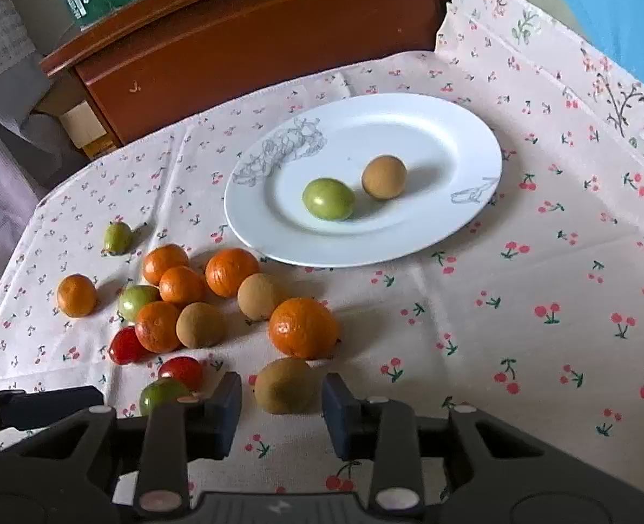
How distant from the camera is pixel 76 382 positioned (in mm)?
236

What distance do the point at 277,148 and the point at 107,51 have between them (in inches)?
10.39

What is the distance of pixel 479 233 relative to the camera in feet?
0.764

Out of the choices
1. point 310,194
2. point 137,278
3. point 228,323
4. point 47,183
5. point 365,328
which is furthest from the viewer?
point 47,183

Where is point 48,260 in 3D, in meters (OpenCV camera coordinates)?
(-0.290, -0.006, 0.360)

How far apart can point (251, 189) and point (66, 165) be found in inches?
20.27

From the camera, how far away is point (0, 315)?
321 mm

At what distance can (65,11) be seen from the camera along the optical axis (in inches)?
24.55

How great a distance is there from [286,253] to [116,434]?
176 millimetres

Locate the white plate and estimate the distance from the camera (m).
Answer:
(473, 162), 0.262 m

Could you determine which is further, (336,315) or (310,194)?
(310,194)

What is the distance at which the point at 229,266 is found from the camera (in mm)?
237

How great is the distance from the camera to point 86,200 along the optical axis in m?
0.419

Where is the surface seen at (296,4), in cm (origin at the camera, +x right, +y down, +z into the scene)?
(-2.0, -28.2, 37.6)

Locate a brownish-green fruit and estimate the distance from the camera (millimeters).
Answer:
[287,385], 177 millimeters

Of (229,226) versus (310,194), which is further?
(229,226)

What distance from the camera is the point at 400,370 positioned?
188 mm

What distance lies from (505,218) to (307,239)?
12.8cm

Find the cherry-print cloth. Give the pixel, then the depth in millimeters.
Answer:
(554, 357), 168 millimeters

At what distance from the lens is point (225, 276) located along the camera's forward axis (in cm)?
23.7
